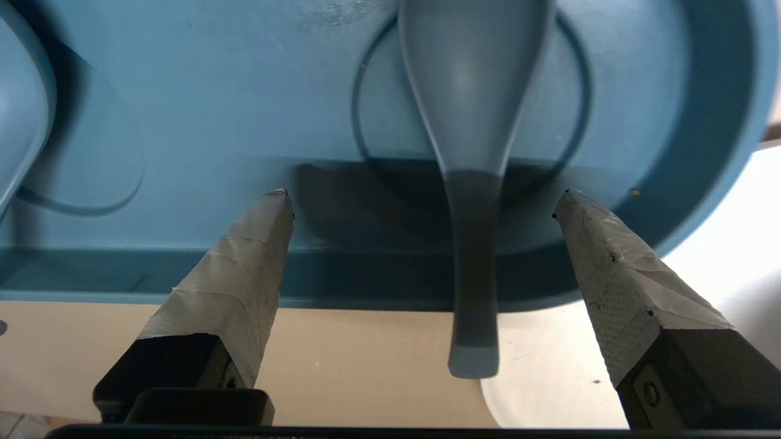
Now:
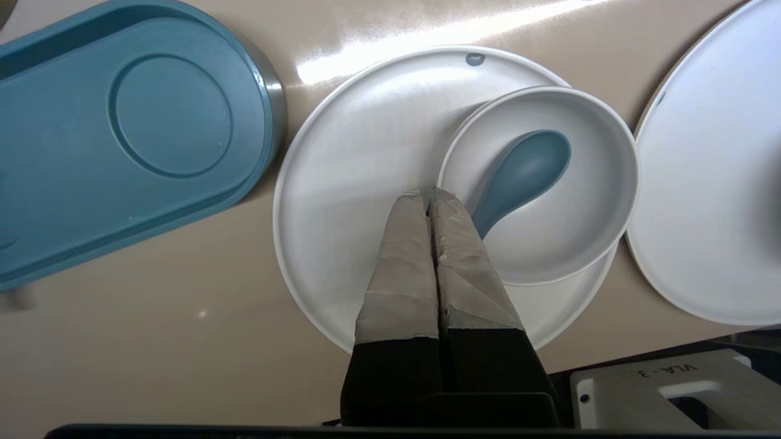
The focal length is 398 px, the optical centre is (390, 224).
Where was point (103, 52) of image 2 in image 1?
out of view
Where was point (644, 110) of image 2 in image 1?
out of view
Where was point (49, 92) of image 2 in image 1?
out of view
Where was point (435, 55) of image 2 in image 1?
out of view
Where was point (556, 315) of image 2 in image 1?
out of view
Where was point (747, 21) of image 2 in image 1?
out of view
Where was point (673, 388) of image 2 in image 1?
out of view
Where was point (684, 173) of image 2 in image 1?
out of view
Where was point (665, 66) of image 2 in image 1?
out of view
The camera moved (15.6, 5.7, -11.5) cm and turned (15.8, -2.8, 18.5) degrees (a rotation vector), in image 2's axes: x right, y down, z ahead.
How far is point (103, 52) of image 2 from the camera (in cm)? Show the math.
Same point in image 1: out of view, so can't triangulate
Depth by eye ≈ 21.8 cm
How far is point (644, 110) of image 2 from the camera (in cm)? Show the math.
Same point in image 1: out of view, so can't triangulate
Depth by eye ≈ 25.7 cm
